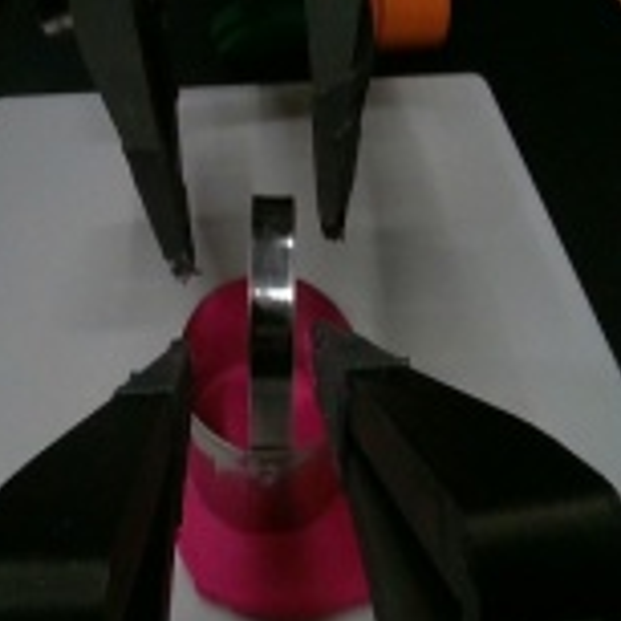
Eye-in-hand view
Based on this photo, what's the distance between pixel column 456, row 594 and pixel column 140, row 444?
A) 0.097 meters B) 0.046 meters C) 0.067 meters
B)
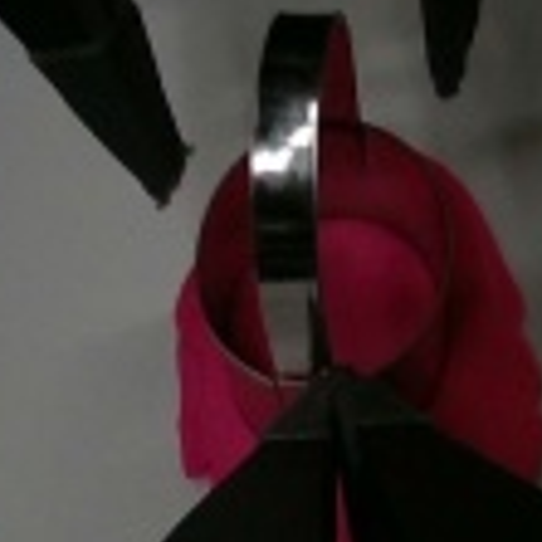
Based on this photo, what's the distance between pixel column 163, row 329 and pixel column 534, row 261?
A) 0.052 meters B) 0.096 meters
B)
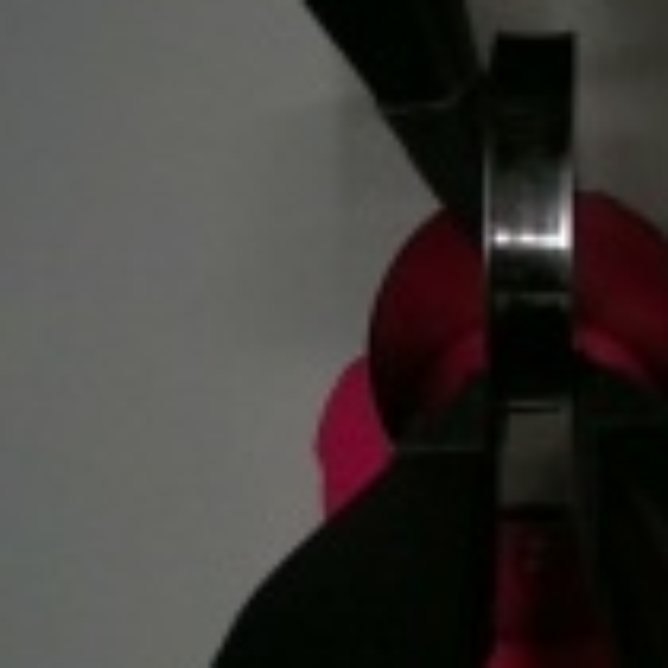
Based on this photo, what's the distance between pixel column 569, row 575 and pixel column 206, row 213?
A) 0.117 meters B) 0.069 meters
A)
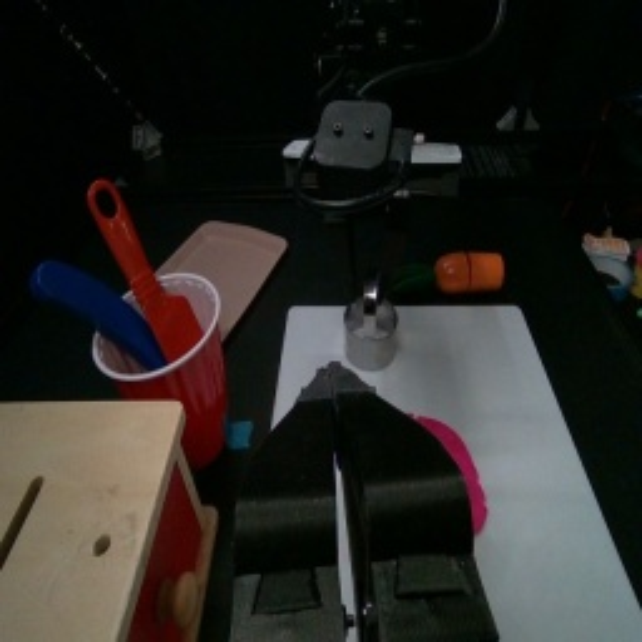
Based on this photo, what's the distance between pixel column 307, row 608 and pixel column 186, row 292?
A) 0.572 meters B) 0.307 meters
B)
